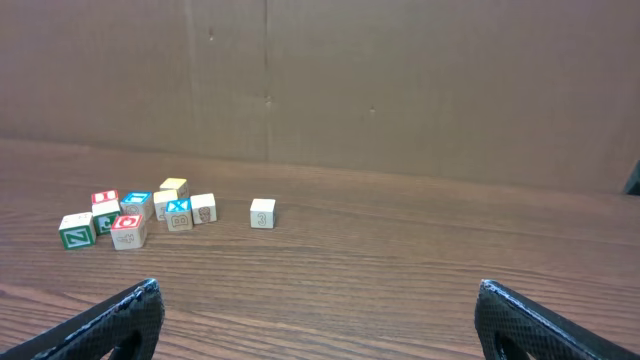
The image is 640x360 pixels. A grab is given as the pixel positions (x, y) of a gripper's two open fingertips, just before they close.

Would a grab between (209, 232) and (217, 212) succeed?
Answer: No

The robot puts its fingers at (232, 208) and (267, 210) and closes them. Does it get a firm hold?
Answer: No

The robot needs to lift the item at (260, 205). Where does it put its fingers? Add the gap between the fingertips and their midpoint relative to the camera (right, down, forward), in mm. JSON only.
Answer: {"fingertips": [[245, 218], [282, 220]], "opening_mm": 52, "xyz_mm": [-73, 56, 449]}

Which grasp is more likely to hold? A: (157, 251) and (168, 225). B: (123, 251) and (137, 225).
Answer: B

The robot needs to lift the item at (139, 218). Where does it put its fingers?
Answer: [[107, 240], [154, 235]]

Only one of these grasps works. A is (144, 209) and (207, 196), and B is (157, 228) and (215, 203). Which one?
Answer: B

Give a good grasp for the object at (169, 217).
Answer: [[153, 221], [217, 206]]

